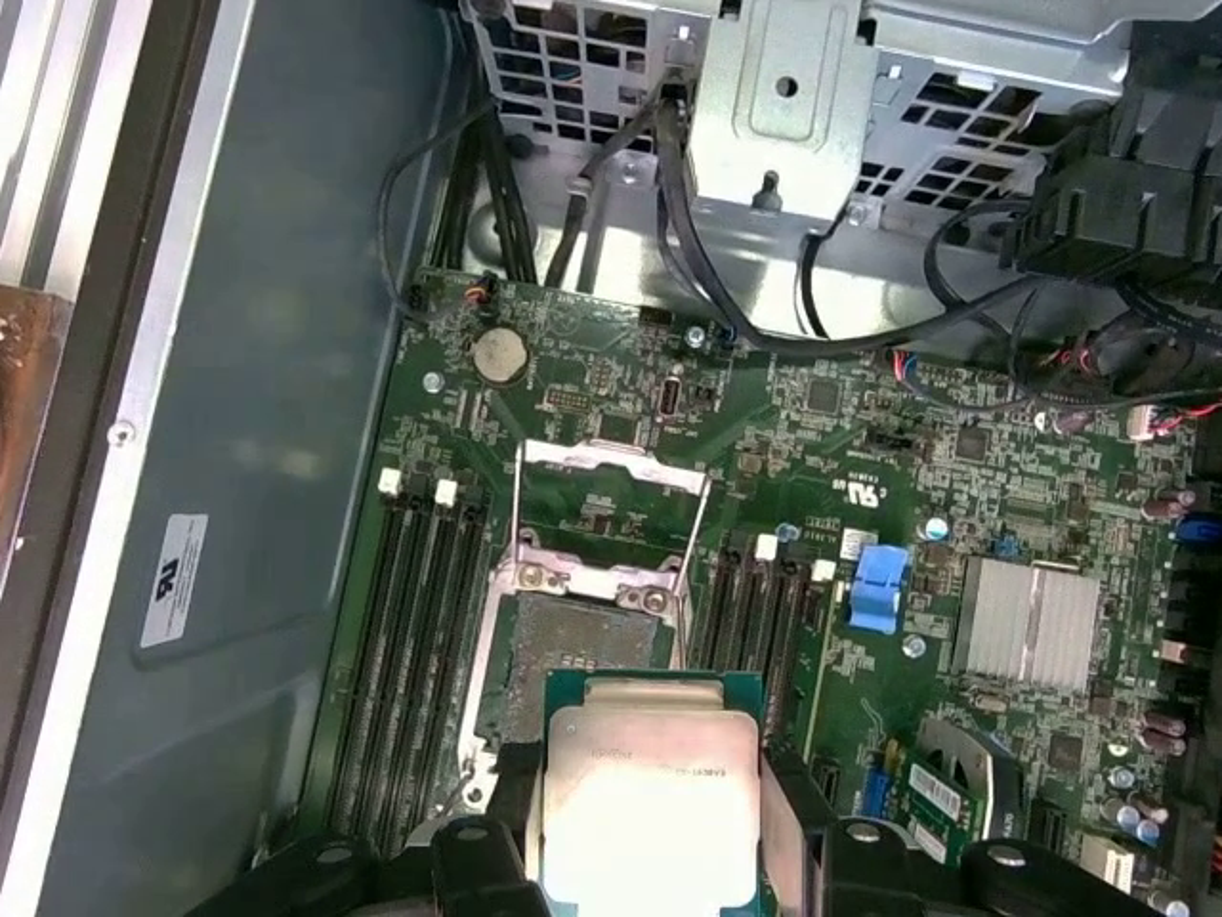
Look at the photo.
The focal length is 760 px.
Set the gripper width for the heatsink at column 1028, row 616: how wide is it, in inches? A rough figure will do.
2 in
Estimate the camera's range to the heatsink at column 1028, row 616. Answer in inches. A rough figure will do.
11 in
